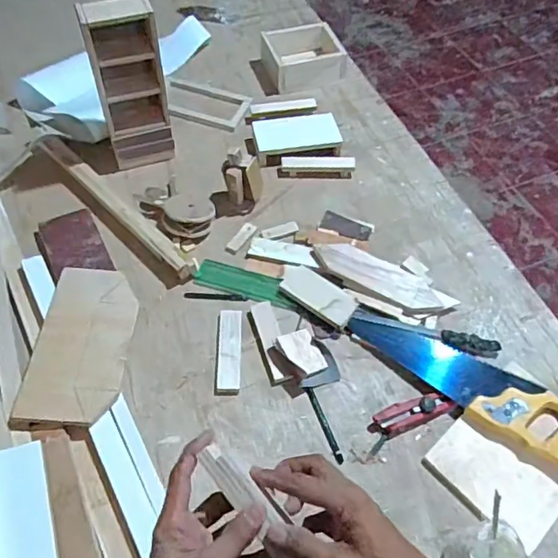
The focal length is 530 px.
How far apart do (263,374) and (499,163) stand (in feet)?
5.138

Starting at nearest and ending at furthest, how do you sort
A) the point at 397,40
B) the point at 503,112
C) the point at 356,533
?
1. the point at 356,533
2. the point at 503,112
3. the point at 397,40

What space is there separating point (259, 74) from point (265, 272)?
0.581 meters

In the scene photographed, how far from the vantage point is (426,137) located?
2.088 m

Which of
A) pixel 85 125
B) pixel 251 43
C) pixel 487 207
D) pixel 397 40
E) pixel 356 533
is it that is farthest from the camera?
pixel 397 40

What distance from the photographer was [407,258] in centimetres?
91.0

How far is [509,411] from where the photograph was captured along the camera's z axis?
719 millimetres

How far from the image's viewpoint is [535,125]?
210.7 cm

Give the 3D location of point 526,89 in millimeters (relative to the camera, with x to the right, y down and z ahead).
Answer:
(1097, -837, 2354)

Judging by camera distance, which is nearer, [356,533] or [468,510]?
[356,533]

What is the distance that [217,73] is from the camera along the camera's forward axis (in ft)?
3.993

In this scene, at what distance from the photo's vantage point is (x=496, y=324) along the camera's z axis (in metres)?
0.848

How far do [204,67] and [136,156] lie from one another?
1.154 feet

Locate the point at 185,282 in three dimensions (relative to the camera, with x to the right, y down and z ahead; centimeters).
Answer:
(-15.4, 0.6, 87.7)

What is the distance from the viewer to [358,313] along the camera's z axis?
838 millimetres

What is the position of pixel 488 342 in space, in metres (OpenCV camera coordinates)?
(0.321, 0.097, 0.815)

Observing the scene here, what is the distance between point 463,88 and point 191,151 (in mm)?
1741

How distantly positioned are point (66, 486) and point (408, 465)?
0.440m

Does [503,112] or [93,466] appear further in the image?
[503,112]

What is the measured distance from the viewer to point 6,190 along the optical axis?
98.2cm

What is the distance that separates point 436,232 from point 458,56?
192.6 cm

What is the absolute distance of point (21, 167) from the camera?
100.3cm

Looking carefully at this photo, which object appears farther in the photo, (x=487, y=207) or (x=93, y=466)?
(x=487, y=207)
